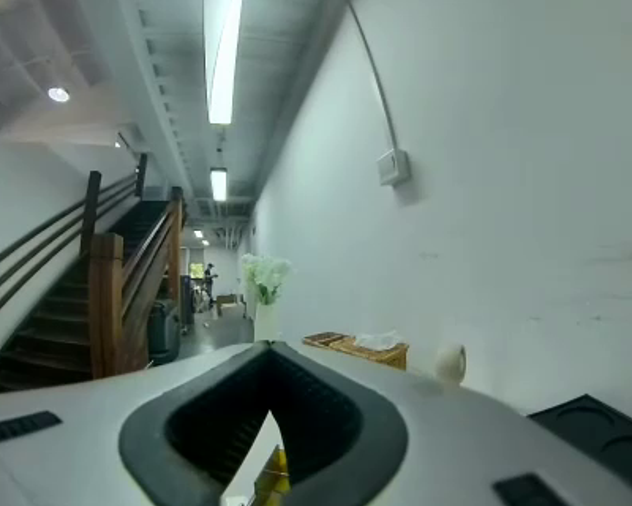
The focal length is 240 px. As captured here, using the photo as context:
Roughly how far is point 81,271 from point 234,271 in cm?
286.5

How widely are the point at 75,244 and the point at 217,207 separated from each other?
2.499 meters

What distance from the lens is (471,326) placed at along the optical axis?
50.2 cm

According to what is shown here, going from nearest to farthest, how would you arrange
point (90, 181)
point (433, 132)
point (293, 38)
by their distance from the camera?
1. point (433, 132)
2. point (293, 38)
3. point (90, 181)

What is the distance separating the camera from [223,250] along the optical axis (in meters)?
4.743

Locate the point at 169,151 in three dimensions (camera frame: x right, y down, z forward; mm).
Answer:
(-1627, -1147, 2216)

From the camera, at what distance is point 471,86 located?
426mm

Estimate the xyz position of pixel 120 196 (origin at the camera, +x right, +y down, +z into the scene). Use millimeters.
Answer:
(-3850, -1064, 3683)

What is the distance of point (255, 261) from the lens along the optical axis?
2.054 feet

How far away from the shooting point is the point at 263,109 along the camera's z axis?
81.38 inches

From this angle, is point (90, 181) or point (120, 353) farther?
point (90, 181)

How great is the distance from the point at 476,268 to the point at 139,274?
2.258 metres

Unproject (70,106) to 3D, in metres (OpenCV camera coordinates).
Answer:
(-4.245, -2.541, 2.358)

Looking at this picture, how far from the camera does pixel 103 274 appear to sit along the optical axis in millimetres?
1078

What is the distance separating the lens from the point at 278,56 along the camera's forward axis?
1.430 m

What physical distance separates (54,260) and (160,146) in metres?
2.044

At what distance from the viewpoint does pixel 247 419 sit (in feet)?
0.296

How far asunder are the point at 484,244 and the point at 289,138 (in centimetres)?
175.1

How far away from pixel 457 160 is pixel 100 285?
5.705 ft

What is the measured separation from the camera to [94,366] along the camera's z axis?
1001 millimetres

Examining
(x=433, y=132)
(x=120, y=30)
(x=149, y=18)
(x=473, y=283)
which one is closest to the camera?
(x=473, y=283)

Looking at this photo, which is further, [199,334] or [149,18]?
[199,334]

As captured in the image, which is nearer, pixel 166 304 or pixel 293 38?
pixel 293 38
